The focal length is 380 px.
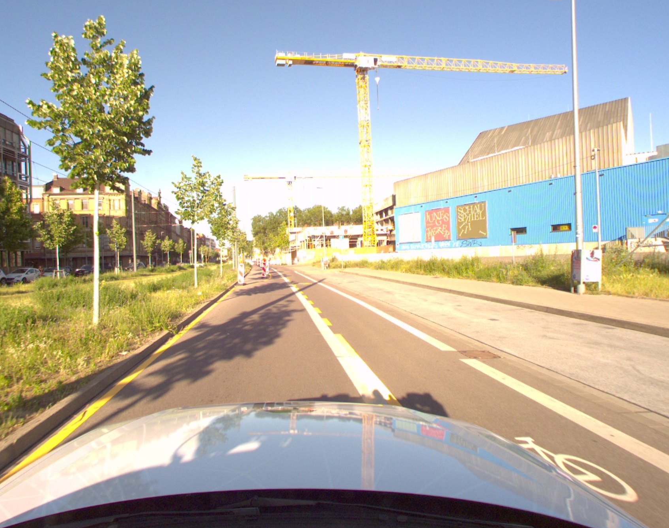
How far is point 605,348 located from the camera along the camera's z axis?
6.64 metres

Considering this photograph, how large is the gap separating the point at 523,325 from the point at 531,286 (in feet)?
21.3

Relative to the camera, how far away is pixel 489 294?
41.8 ft

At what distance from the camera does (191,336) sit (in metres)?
7.17

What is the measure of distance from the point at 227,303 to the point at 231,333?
503 cm

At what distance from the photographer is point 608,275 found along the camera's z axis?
1383 centimetres

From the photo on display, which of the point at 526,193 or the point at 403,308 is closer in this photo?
the point at 403,308

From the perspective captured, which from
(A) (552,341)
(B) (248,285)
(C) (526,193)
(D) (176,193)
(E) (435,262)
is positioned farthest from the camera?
(C) (526,193)

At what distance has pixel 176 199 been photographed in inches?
660

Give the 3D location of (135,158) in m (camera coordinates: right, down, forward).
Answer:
(-4.05, -2.12, 7.19)

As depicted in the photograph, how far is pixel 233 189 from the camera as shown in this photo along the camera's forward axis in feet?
143

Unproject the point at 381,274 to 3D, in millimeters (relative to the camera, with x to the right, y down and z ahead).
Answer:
(2849, 654, 26133)

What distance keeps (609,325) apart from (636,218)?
1442 inches

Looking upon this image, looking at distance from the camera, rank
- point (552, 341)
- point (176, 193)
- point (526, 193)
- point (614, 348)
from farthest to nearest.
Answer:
point (526, 193)
point (176, 193)
point (552, 341)
point (614, 348)

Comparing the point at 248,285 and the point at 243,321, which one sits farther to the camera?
the point at 248,285

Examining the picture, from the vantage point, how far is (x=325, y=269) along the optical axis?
41.3m

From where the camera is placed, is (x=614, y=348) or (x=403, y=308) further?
(x=403, y=308)

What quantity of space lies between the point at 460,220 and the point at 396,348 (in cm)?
4853

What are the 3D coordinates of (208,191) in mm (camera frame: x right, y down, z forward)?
(-6320, -3531, 18032)

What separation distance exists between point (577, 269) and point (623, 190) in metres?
32.9

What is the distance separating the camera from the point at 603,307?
31.0 ft

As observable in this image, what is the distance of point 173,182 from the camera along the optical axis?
16933 millimetres

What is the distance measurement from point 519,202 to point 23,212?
176 feet
